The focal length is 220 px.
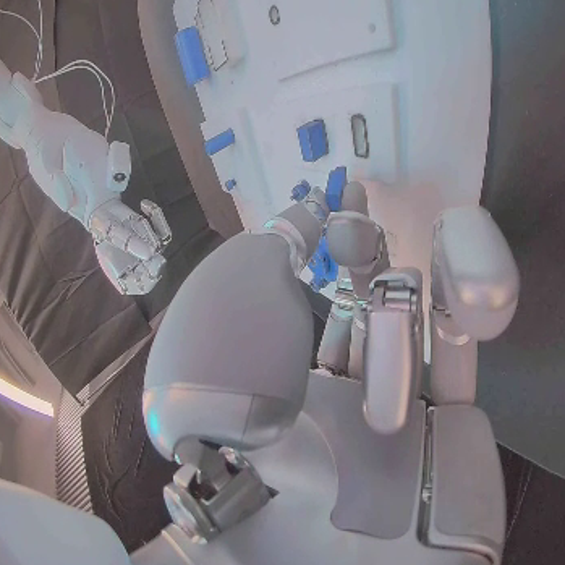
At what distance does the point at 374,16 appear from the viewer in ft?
0.237

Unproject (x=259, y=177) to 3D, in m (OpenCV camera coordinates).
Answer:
(-0.030, -0.107, 0.266)

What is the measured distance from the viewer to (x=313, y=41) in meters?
0.108

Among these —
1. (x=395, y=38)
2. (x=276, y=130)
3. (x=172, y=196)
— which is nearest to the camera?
(x=395, y=38)

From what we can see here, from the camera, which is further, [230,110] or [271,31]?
[230,110]

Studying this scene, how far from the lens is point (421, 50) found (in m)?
0.070

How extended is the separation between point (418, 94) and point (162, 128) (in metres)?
1.239

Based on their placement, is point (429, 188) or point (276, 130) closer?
point (429, 188)

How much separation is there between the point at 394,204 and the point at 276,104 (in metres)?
0.130

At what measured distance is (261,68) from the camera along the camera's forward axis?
16.3cm

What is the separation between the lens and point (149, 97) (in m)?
0.848

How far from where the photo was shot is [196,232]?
1.297m

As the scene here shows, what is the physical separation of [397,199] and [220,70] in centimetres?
24.2

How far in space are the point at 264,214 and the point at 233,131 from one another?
0.365 ft

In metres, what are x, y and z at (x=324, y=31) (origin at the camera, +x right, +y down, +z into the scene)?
(0.023, -0.124, 0.098)

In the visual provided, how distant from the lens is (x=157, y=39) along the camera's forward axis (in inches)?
13.79

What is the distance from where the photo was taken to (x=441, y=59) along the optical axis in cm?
6.6

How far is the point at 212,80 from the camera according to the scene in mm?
243

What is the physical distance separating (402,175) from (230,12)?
20.1 cm

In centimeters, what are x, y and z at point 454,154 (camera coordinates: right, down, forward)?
(9.4, -5.5, 8.8)

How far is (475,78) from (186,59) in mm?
310

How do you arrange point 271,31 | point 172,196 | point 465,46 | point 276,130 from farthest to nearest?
point 172,196, point 276,130, point 271,31, point 465,46

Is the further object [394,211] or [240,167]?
[240,167]
